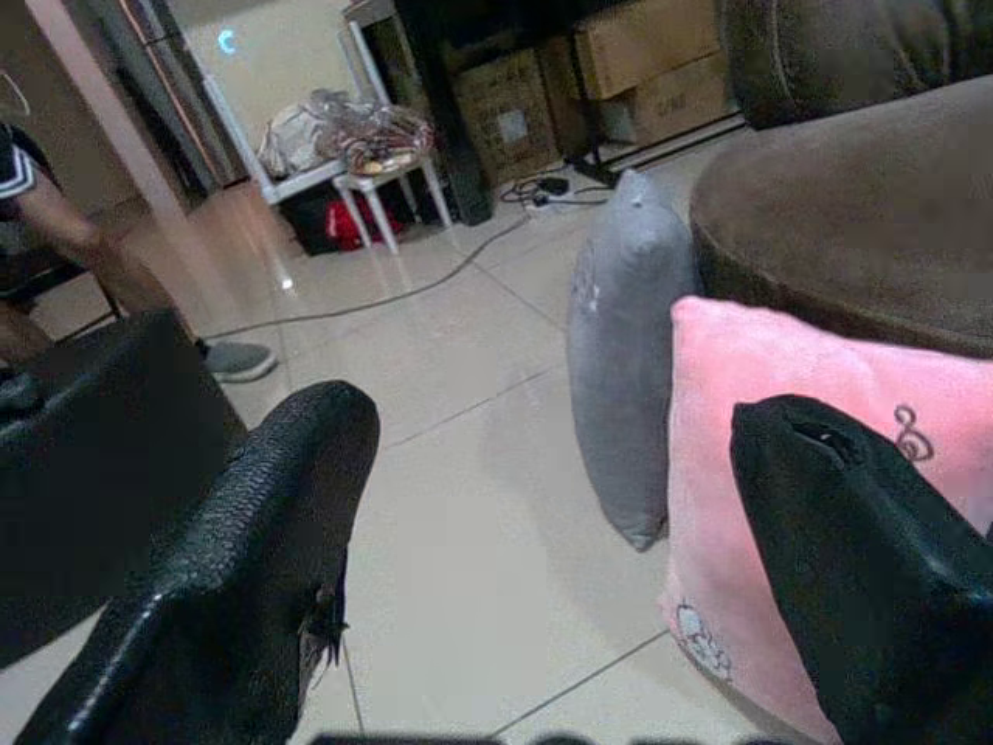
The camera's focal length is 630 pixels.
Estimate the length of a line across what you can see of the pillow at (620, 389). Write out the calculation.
Real size: about 42.7 cm
Edges: (604, 512), (648, 180)
Size in pixels = sqrt((648 - 604)^2 + (512 - 180)^2) = 335 px
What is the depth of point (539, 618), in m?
0.77
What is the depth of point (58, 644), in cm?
96.1
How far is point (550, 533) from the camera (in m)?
0.87
